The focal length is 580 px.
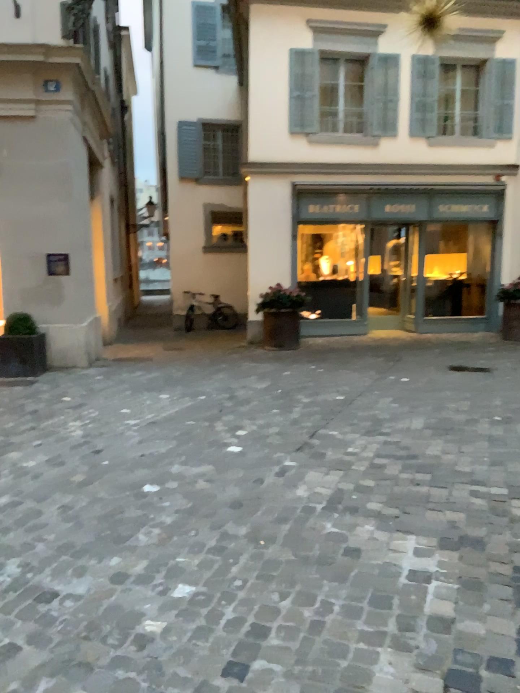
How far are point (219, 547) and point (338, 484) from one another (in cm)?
99

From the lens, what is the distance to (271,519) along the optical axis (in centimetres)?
302

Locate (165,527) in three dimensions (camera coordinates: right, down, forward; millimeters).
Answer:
(-477, 962, 2945)

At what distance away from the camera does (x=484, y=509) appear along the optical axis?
3.07 metres

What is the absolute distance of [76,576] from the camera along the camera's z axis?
8.24 ft

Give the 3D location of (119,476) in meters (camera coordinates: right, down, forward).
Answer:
(-0.88, 0.86, 3.62)

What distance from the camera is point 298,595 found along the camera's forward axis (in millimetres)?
2340

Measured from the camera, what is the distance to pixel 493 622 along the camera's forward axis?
7.11 feet

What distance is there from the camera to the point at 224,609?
2.27 meters

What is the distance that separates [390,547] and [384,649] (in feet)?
2.32

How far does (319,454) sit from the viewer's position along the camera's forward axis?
4004mm

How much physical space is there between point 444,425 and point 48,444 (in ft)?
10.0

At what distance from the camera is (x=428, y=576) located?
2.46 m

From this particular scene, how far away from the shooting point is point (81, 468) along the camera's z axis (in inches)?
149

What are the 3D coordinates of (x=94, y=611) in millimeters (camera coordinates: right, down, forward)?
(-642, 1069, 2266)

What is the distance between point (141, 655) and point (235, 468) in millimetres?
1769
